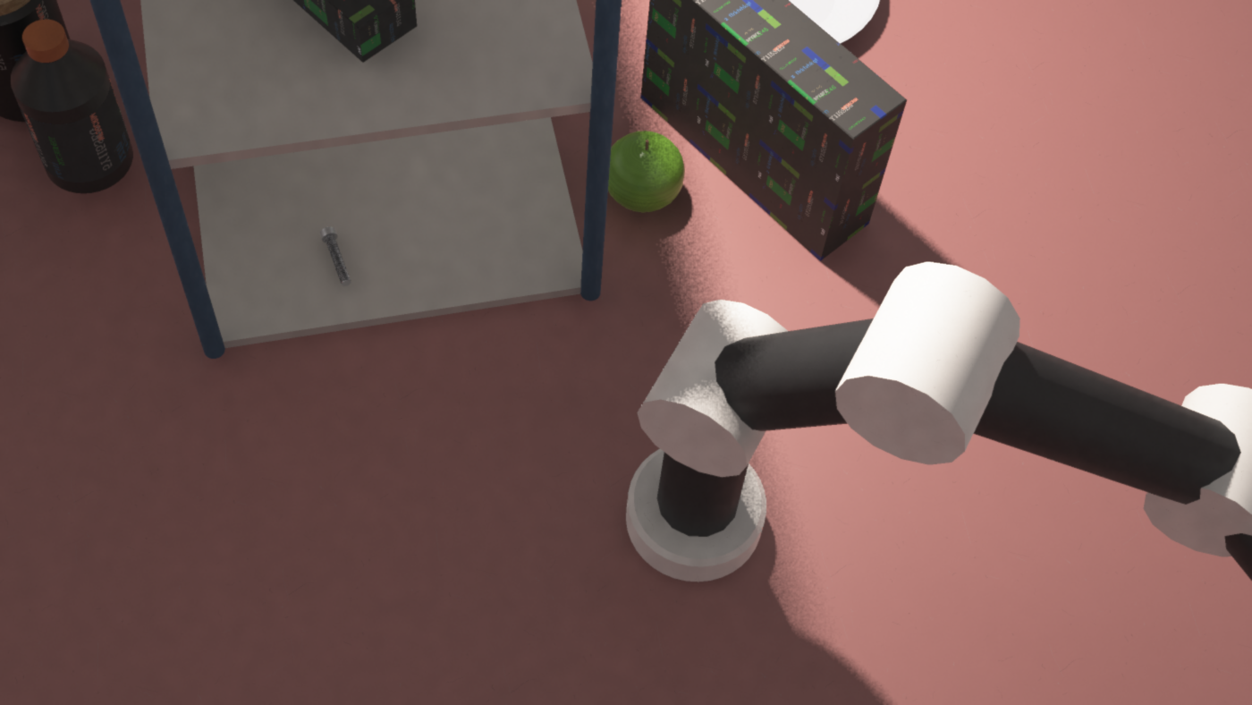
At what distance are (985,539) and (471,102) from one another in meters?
0.49

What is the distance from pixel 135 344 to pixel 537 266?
31.1cm

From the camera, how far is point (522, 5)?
1.16 m

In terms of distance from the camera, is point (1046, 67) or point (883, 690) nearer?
point (883, 690)

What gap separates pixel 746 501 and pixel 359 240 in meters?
0.37

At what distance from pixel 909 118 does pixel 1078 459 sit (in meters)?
0.52

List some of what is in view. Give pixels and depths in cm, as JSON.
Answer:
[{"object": "bottle", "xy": [71, 110], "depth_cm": 125.9}, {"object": "bolt", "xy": [335, 254], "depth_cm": 130.5}]

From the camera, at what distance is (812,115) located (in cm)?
123.4

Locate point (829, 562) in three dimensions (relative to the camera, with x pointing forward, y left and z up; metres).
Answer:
(1.218, -0.146, -0.151)

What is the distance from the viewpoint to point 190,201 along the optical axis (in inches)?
53.00

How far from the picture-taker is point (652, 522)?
118.8cm

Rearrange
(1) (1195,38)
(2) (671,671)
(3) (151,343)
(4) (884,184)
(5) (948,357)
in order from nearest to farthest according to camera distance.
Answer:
1. (5) (948,357)
2. (2) (671,671)
3. (3) (151,343)
4. (4) (884,184)
5. (1) (1195,38)

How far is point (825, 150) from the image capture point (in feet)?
4.09

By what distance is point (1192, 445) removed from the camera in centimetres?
101.9

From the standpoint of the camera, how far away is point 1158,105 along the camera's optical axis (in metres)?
1.45

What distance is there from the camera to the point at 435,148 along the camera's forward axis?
4.505ft

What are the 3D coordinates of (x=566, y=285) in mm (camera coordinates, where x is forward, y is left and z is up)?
(1313, 46, 52)

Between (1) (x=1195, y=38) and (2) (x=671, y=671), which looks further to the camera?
(1) (x=1195, y=38)
